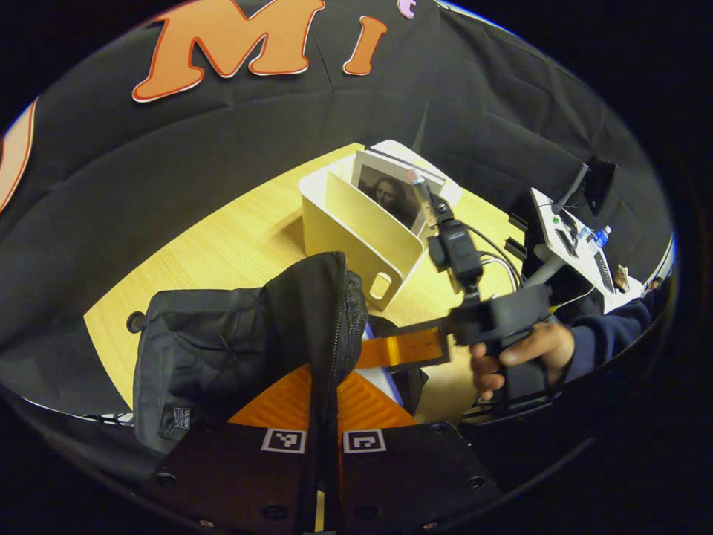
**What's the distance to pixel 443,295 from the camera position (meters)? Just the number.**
0.526

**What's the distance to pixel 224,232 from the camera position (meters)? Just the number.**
0.520

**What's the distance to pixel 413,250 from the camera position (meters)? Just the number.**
0.420

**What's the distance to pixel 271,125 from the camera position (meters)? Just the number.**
0.472

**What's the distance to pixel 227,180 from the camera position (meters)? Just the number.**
0.501

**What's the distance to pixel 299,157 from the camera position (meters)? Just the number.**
0.662

